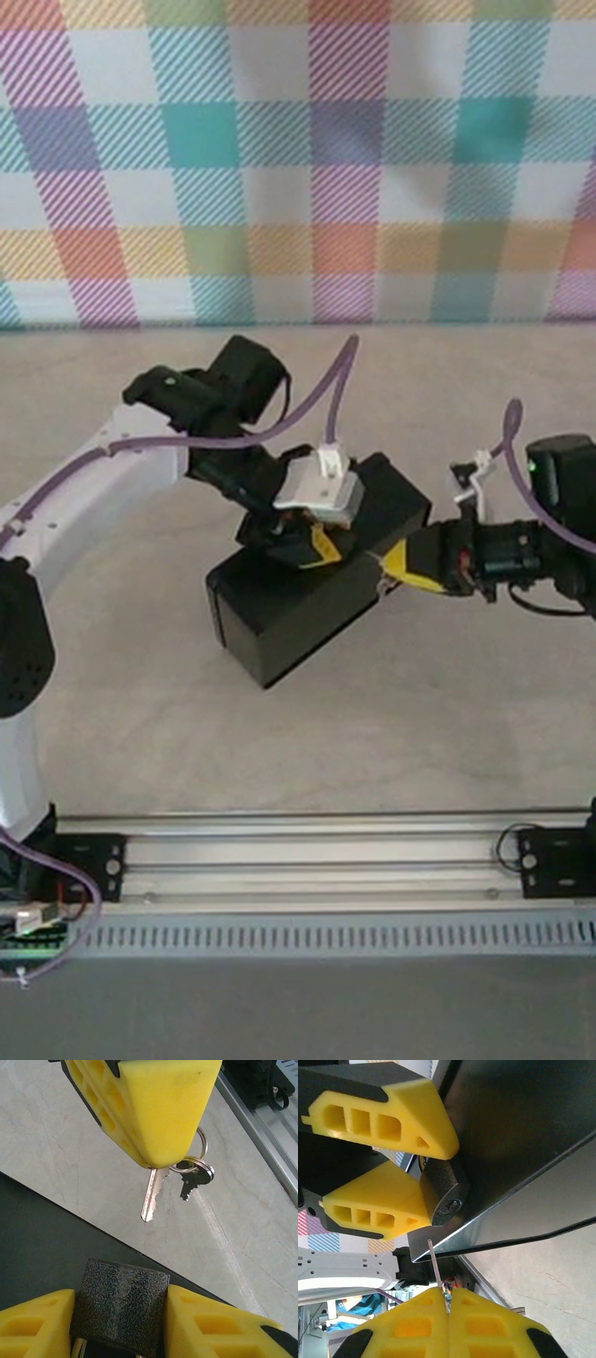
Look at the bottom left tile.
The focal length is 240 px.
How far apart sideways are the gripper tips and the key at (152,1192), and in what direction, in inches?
Right 0.5 inches
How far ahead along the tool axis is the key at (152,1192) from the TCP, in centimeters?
1.4 centimeters
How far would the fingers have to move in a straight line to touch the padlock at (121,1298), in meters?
0.012 meters
